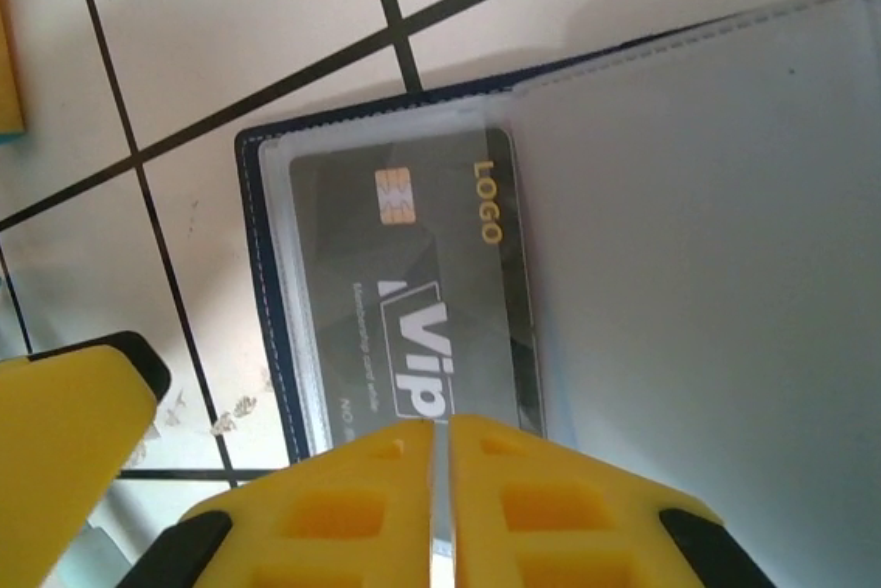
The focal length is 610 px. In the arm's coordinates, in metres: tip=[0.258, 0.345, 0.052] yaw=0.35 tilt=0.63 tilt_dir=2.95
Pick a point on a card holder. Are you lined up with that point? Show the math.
Card holder: pixel (709, 247)
Where the gripper would land if it went straight down: (515, 385)
Offset right in the image ~ 0.032 m
Offset up in the image ~ 0.029 m
Image right, in the arm's axes = (cos(yaw), sin(yaw)) = (cos(0.35), sin(0.35)) = (0.939, 0.343)
Image up, in the arm's axes = (-sin(yaw), cos(yaw)) = (-0.343, 0.939)
Move = offset right * image right + offset up * image up = 0.032 * (0.939, 0.343) + 0.029 * (-0.343, 0.939) = (0.020, 0.038) m
New position = tip + move = (0.258, 0.345) + (0.020, 0.038) = (0.278, 0.383) m
Length of the move = sqrt(0.020**2 + 0.038**2) = 0.043 m
Lined up (within 0.02 m)? 0.043 >= 0.02, so no
